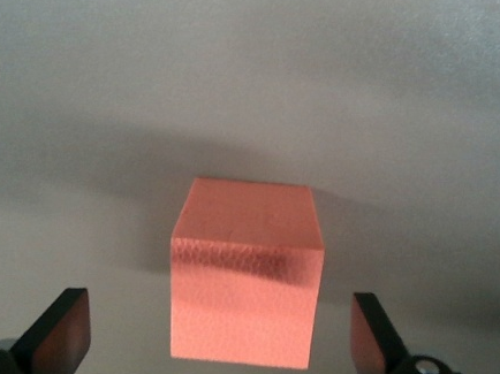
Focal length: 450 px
(1) How far ahead of your fingertips is the orange block at (245, 285), counting only the way the gripper faces?
Solution: 15 millimetres
(2) In the left-right direction, how far is the orange block at (245, 285) from the fingers?
Solution: 9 millimetres right
